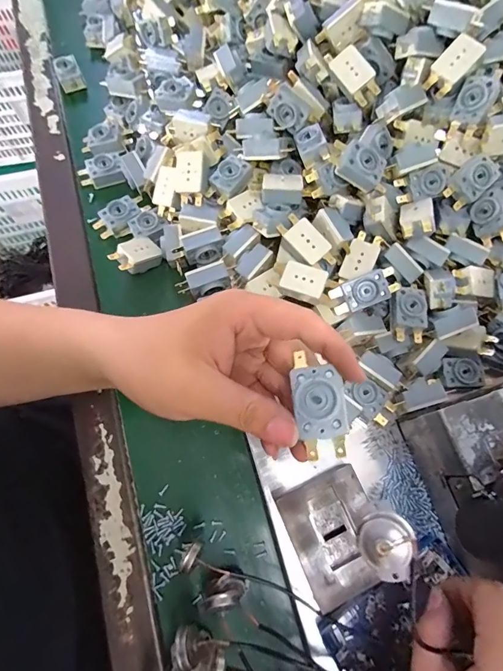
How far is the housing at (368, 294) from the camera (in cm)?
32.3
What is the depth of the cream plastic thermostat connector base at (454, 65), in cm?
32.8
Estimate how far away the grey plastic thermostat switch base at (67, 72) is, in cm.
45.9
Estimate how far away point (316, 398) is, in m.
0.188
